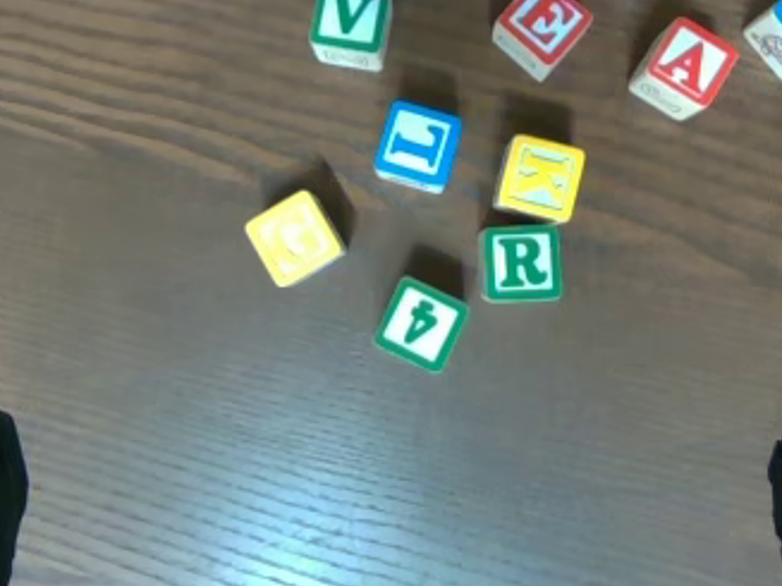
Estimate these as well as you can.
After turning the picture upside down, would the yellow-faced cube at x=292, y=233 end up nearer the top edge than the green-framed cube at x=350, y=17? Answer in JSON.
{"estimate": "yes"}
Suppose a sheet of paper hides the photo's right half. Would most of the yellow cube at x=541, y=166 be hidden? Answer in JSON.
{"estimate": "yes"}
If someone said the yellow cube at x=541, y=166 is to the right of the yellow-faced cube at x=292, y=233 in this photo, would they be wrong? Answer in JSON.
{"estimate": "no"}
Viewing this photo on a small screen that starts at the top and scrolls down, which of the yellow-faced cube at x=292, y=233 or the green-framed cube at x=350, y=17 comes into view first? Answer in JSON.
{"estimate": "the green-framed cube"}
